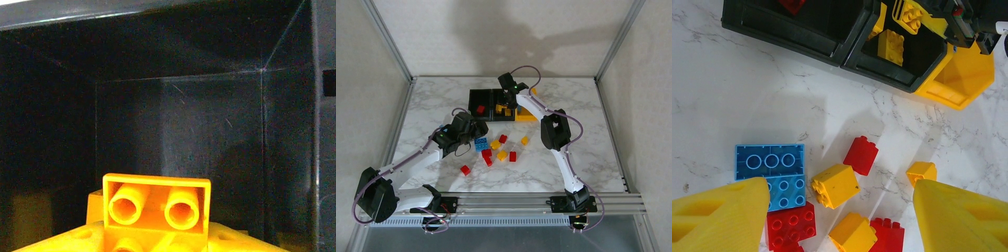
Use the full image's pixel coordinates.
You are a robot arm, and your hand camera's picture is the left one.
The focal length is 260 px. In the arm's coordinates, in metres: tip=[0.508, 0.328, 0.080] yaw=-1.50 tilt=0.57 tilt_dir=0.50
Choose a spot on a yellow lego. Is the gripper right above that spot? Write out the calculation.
Yellow lego: pixel (157, 220)
Going straight down, the gripper lands at: (155, 236)
Offset right in the image ≈ 0.004 m
Offset up in the image ≈ 0.009 m
Image right, in the arm's axes = (cos(yaw), sin(yaw)) = (cos(-1.50), sin(-1.50)) = (0.071, -0.997)
Image up, in the arm's axes = (-sin(yaw), cos(yaw)) = (0.997, 0.071)
Move = offset right × image right + offset up × image up = 0.004 × (0.071, -0.997) + 0.009 × (0.997, 0.071) = (0.009, -0.003) m
Goal = tip + move = (0.508, 0.328) + (0.009, -0.003) = (0.517, 0.325) m
Length of the move = √(0.009² + (-0.003)²) = 0.009 m
Lined up (within 0.02 m)? 0.009 < 0.02, so yes
